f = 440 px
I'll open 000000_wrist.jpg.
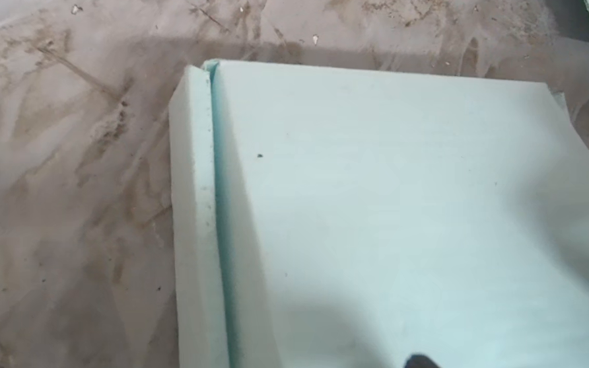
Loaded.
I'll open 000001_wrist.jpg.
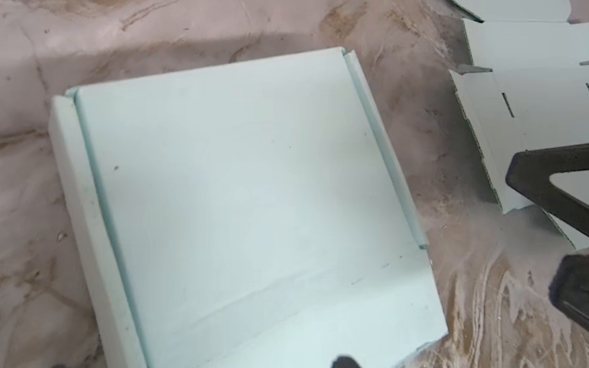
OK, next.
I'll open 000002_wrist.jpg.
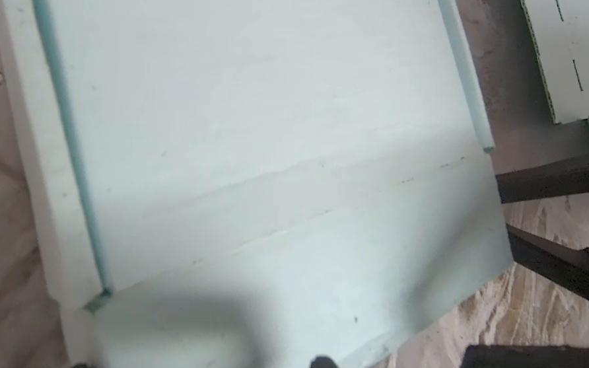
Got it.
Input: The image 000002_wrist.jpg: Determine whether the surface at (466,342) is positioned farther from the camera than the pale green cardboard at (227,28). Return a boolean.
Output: true
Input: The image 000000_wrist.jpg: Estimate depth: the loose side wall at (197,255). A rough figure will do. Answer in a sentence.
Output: The distance between the lens and the loose side wall at (197,255) is 12 centimeters.
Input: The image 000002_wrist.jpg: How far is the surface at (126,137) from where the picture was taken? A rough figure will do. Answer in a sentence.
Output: The distance between the lens and the surface at (126,137) is 9 centimeters.
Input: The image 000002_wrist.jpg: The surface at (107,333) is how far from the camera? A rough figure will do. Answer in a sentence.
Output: The range from the camera to the surface at (107,333) is 9 centimeters.
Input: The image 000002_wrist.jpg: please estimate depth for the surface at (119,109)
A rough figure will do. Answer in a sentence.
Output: From the look of it, the surface at (119,109) is 9 centimeters from the camera.
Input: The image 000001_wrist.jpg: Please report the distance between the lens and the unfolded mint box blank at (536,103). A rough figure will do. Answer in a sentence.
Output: Seen from the camera, the unfolded mint box blank at (536,103) lies at a depth of 42 centimeters.
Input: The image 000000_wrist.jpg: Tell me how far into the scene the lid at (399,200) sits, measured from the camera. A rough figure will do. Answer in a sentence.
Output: Along the camera's viewing axis, the lid at (399,200) is 14 centimeters out.
